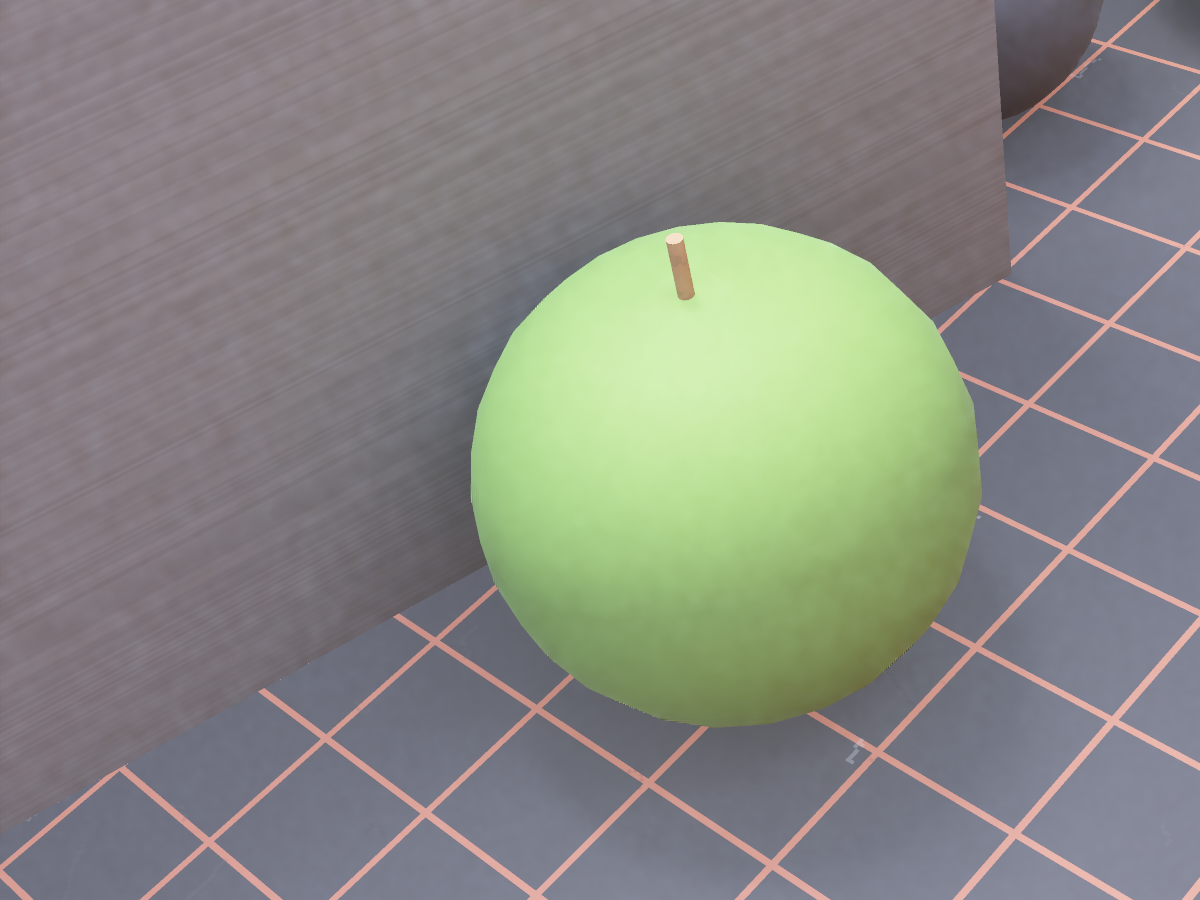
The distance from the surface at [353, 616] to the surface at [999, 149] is 144mm.
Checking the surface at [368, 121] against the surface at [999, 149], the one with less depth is the surface at [368, 121].
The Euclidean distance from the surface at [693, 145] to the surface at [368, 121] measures 59mm.
